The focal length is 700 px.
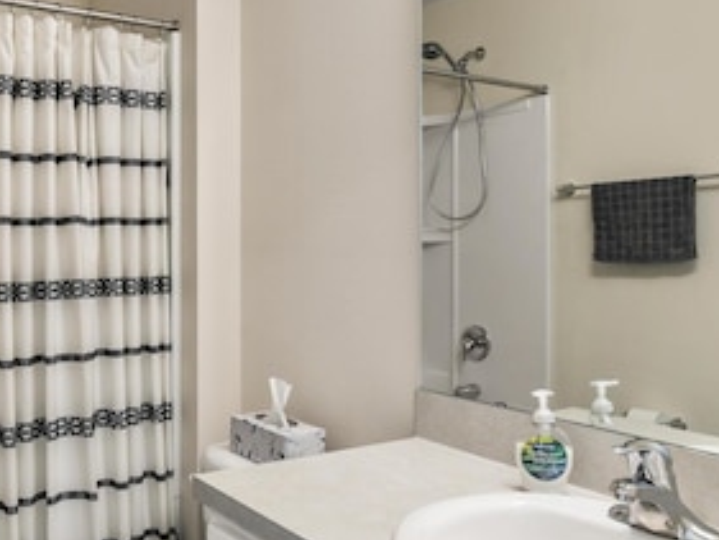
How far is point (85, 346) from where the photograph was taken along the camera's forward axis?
180 centimetres

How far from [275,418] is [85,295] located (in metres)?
0.61

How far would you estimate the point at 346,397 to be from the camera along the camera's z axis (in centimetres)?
180

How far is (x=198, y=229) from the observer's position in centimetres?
201

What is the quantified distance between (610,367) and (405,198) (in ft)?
1.82

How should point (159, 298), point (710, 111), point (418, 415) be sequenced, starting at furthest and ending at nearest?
point (159, 298), point (418, 415), point (710, 111)

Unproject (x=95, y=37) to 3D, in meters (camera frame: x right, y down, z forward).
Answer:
(-0.74, -0.66, 1.84)

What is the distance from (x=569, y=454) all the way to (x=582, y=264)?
0.34 meters

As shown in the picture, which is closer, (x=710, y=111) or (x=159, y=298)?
(x=710, y=111)

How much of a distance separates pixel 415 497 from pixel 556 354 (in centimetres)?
40

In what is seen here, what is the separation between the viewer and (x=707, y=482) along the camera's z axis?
1183 mm

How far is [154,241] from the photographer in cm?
198

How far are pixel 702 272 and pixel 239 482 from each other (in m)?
0.80

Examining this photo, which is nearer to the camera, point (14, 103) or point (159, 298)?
point (14, 103)

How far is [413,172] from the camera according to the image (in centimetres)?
162

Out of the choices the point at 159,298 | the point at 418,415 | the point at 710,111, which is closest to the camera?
the point at 710,111

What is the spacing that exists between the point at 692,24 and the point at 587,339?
0.54 metres

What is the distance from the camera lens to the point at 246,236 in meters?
2.08

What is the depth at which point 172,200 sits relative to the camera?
6.71 feet

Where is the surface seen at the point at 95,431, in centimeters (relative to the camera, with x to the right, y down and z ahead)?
(-74, 45, 185)

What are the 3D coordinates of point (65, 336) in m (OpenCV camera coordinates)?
(-0.80, 0.18, 1.78)

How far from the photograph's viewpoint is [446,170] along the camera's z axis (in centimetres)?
156

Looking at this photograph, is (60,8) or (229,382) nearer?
(60,8)
